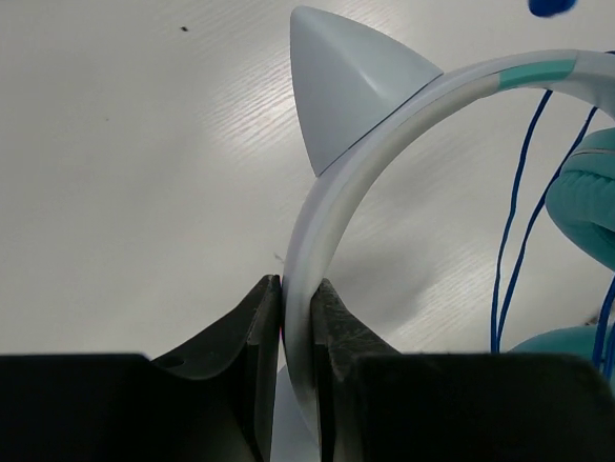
The spot at pixel (572, 47) has a depth from the camera of 336 millimetres.
The spot at pixel (411, 332) has a depth from the camera of 321 millimetres.
distance from the spot at pixel (74, 79) to the spot at pixel (572, 47) is roughly 391 millimetres
The photo places the spot at pixel (381, 59) at a depth of 120 millimetres.
